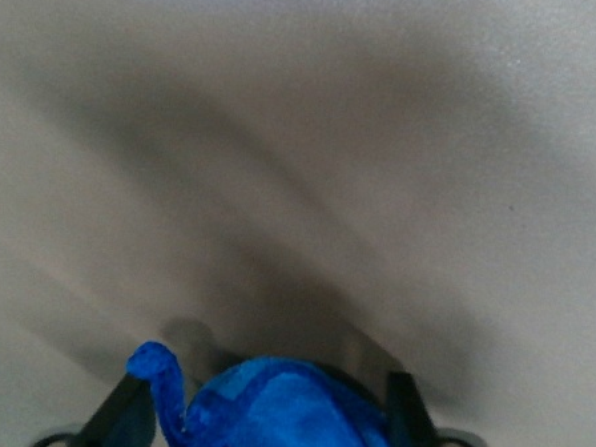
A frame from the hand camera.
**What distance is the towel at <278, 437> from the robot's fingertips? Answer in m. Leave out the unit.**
0.016

